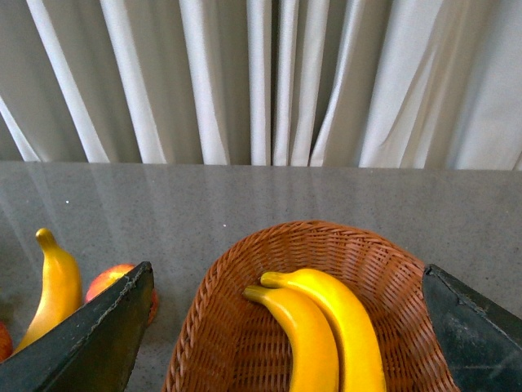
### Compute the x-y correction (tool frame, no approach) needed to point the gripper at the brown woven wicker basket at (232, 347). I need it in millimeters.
Pointing the fingers straight at the brown woven wicker basket calls for a shift of 36mm to the left and 208mm down.

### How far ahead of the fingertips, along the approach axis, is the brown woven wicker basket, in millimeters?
The remaining forward travel before the fingers are even with the brown woven wicker basket is 122mm.

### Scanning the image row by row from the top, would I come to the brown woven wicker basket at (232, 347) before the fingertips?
No.

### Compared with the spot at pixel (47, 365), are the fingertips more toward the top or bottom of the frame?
The fingertips are nearer the top of the frame than the spot at pixel (47, 365).

